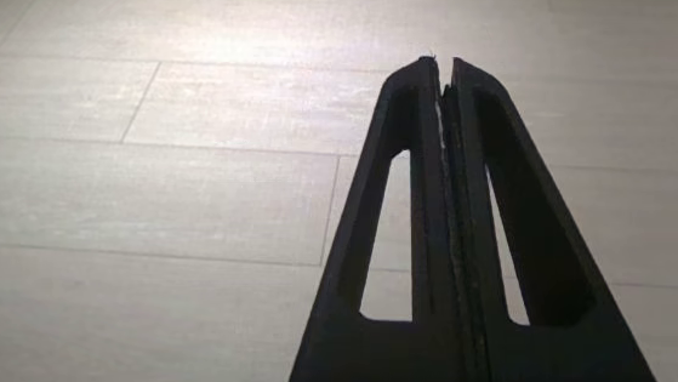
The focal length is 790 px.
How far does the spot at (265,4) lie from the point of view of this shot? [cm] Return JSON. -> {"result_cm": 139.0}
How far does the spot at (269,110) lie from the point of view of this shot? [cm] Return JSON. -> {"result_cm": 118.5}
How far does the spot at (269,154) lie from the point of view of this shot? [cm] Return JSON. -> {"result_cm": 111.7}
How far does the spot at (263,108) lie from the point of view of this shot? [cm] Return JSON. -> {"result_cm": 119.0}
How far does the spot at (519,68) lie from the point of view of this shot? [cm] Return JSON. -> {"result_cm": 123.2}
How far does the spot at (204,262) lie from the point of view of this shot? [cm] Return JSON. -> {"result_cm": 99.3}
